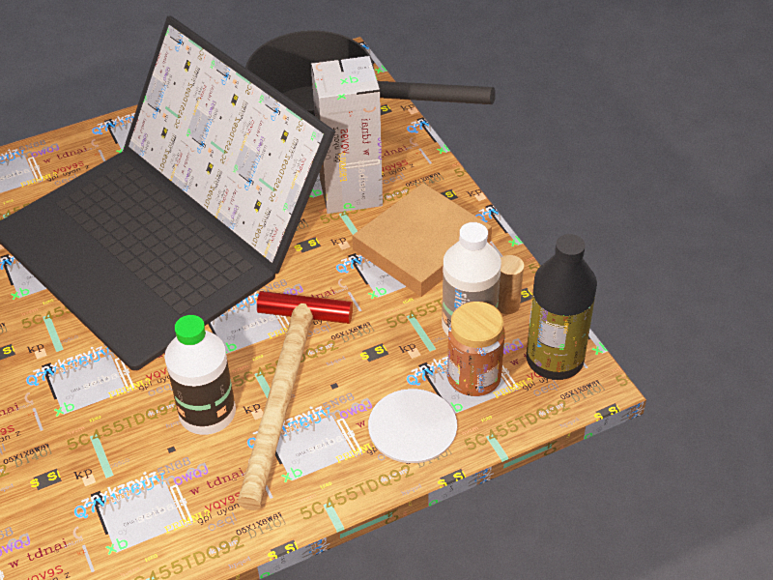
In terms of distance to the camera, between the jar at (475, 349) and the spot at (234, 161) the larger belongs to the spot at (234, 161).
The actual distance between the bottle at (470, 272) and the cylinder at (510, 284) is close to 0.3 feet.
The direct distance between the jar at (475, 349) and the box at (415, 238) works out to 0.8 feet.
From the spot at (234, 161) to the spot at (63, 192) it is 0.8 feet.
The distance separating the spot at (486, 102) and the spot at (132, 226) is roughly 1.5 feet.
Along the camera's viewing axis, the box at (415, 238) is 4.9 feet out.
